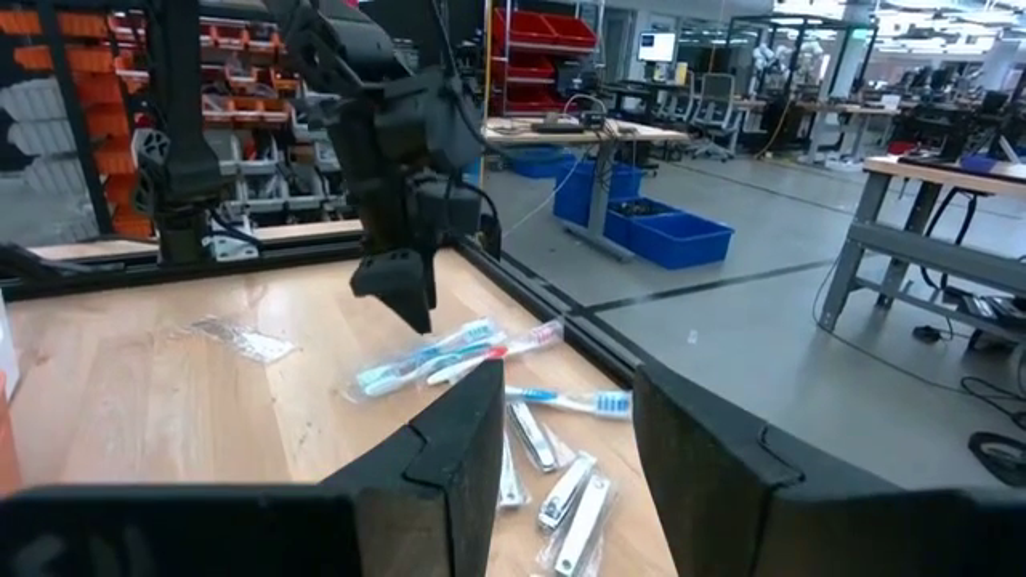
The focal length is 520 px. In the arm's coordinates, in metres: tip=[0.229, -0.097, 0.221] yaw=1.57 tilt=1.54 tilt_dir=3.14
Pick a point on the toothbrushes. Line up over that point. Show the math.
Toothbrushes: at (441, 356)
Spot straight below the gripper: below the image
Offset right in the image ≈ -0.075 m
Offset up in the image ≈ 0.361 m
Image right, in the arm's axes = (cos(yaw), sin(yaw)) = (cos(1.57), sin(1.57)) = (0.001, 1.000)
Image up, in the arm's axes = (-sin(yaw), cos(yaw)) = (-1.000, 0.001)
Move = offset right × image right + offset up × image up = -0.075 × (0.001, 1.000) + 0.361 × (-1.000, 0.001) = (-0.361, -0.075) m
Goal = tip + move = (0.229, -0.097) + (-0.361, -0.075) = (-0.132, -0.172) m
Length of the move = √((-0.361)² + (-0.075)²) = 0.369 m
Already lined up (within 0.02 m)? 0.369 ≥ 0.02, so no
